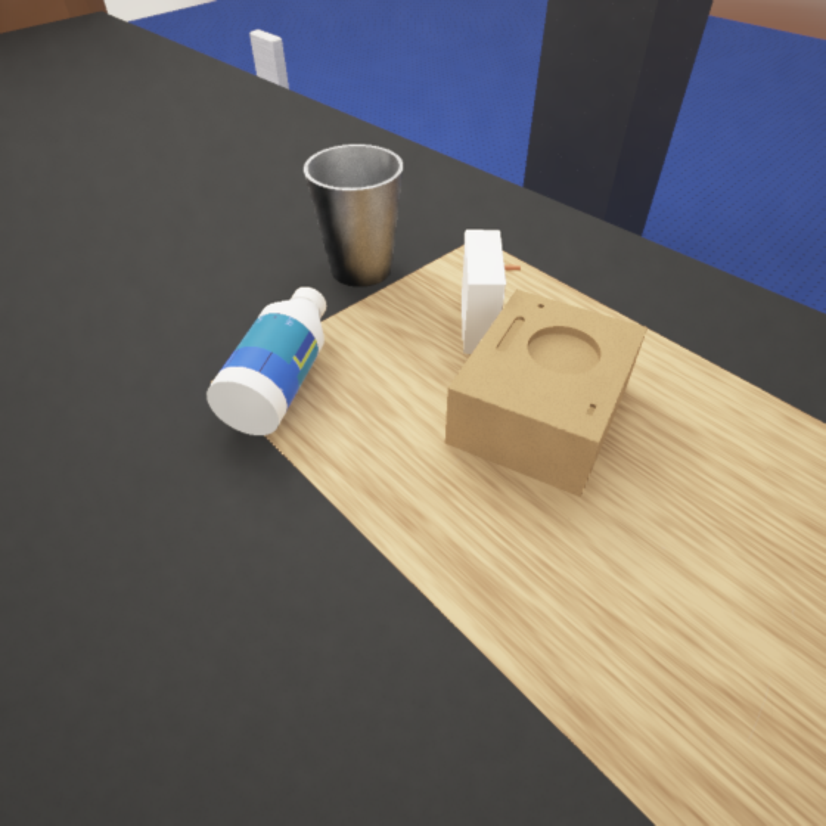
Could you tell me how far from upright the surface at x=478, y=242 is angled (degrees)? 90
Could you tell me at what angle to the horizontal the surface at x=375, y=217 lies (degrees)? 83
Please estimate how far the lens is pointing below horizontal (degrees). 47
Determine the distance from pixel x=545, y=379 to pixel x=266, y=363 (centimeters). 20
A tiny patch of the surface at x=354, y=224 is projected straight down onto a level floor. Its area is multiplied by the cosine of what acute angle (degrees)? 83
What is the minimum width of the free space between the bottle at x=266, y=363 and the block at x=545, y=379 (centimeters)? 12
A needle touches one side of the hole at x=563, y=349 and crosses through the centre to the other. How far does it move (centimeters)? 5
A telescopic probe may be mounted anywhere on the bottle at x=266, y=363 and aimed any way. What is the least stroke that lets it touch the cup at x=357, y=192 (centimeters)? 6
